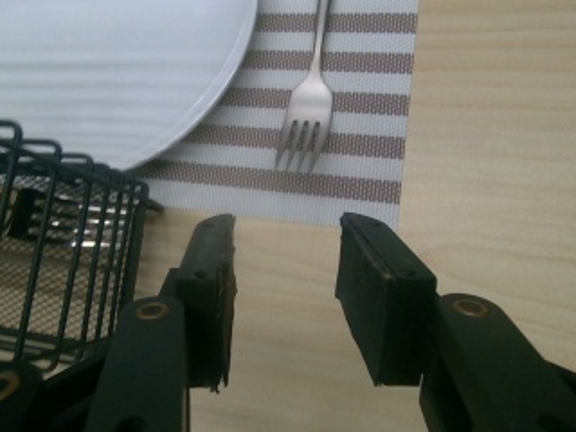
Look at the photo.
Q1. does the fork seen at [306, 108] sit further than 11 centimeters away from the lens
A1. Yes

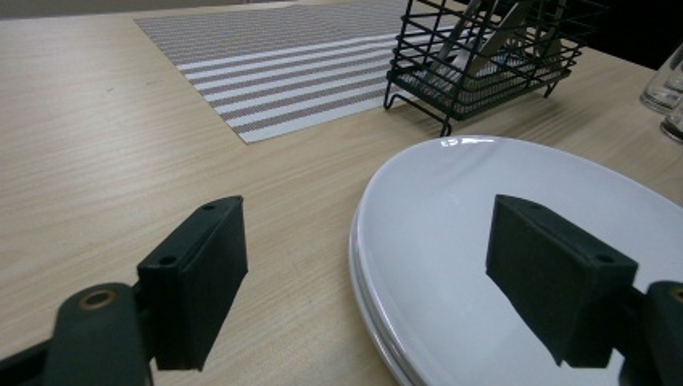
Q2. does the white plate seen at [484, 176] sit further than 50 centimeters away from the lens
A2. No

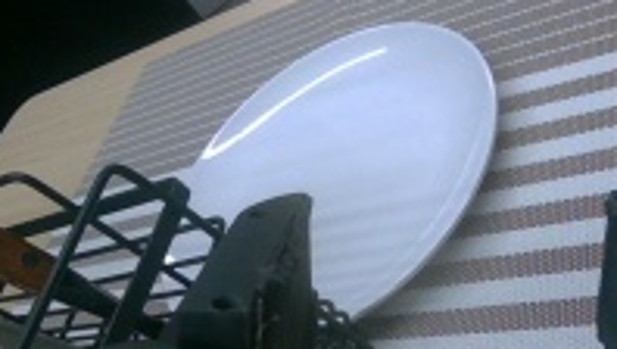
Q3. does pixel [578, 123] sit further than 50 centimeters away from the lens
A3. No

